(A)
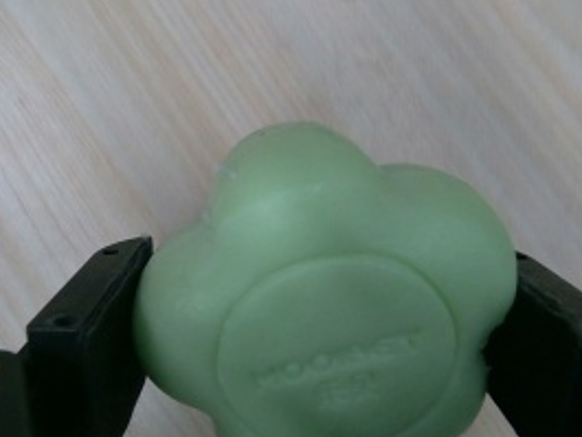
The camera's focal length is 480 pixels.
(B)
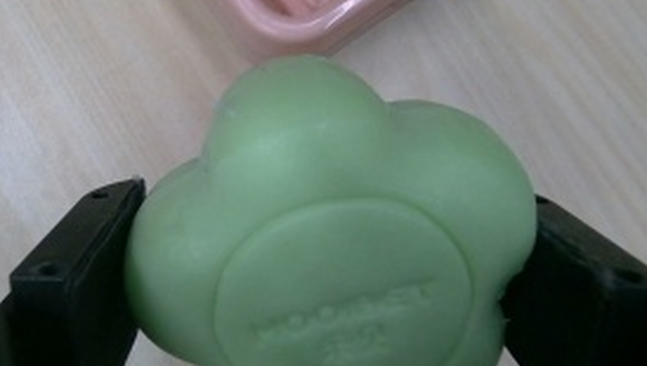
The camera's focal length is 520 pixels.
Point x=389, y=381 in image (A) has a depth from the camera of 7 centimetres.
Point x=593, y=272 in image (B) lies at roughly 7 centimetres from the camera.
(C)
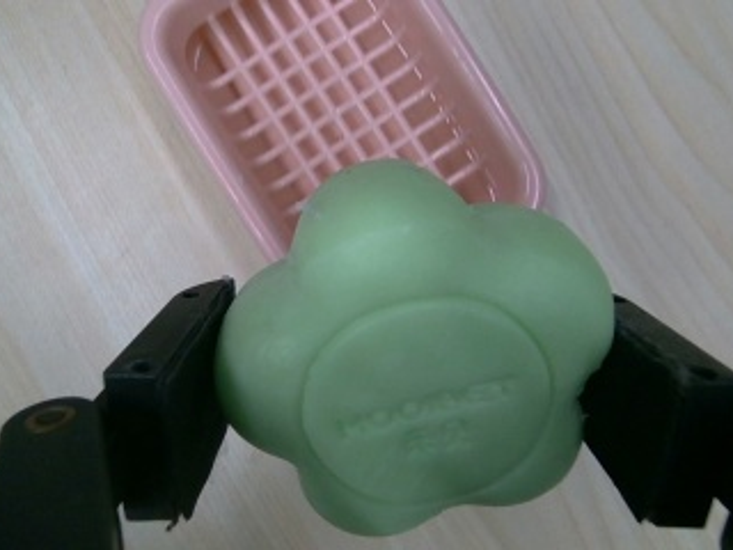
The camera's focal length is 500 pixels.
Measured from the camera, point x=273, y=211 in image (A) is 7 centimetres away.
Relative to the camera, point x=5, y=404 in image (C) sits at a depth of 17 centimetres.
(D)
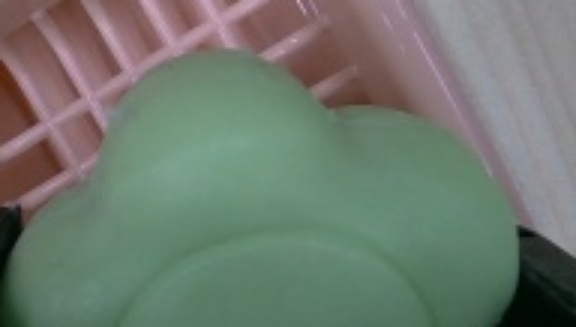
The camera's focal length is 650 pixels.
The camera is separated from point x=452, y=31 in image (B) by 19 centimetres.
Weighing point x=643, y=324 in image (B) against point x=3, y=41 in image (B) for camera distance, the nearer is point x=643, y=324 in image (B).
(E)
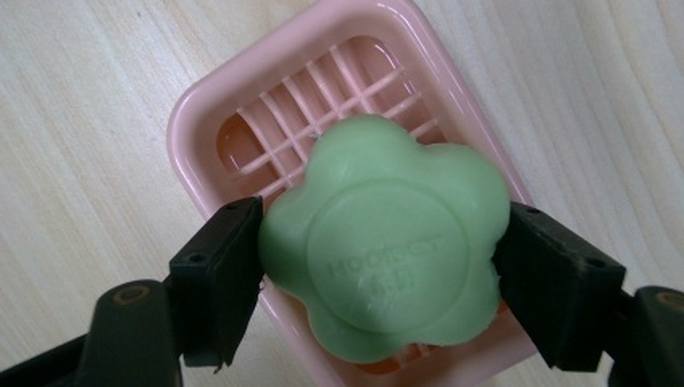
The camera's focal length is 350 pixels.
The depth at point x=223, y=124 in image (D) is 7 centimetres.
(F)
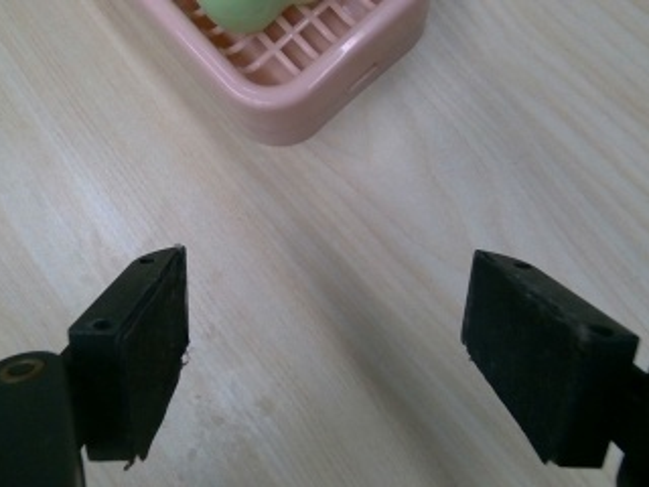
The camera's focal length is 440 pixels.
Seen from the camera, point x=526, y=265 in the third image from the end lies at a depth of 9 centimetres.
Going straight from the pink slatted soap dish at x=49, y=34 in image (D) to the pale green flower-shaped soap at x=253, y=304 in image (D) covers 7 centimetres.
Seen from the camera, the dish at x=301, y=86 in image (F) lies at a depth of 14 centimetres.
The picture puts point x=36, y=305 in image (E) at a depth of 15 centimetres.
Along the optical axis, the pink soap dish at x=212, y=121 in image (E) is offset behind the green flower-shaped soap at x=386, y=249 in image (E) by 4 centimetres.
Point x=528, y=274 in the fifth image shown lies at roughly 8 centimetres from the camera.
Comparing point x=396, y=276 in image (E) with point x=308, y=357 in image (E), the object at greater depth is point x=308, y=357 in image (E).
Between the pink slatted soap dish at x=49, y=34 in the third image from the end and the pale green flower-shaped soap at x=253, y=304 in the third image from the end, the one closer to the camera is the pale green flower-shaped soap.
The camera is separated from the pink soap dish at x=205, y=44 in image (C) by 16 centimetres.
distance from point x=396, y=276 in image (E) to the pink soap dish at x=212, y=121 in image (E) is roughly 7 centimetres
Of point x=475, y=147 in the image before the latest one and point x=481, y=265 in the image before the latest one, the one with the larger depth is point x=475, y=147 in the image before the latest one.
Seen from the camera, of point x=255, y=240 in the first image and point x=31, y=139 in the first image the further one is point x=31, y=139 in the first image.
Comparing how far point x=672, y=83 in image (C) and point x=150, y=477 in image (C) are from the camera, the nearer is point x=150, y=477 in image (C).
